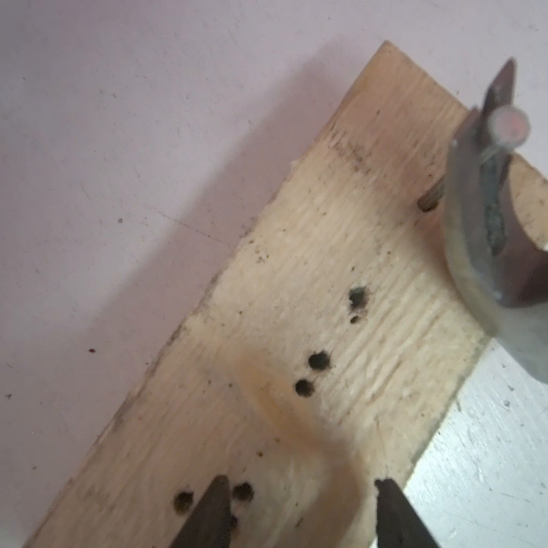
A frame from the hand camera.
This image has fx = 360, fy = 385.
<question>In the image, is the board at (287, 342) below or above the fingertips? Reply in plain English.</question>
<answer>The board at (287, 342) appears above the fingertips in the image.</answer>
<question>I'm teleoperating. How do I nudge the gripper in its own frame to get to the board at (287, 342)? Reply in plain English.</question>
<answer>Using the gripper's own axes, the move from the fingertips to the board at (287, 342) is 0.004m left, 0.032m up and 0.021m forward.</answer>
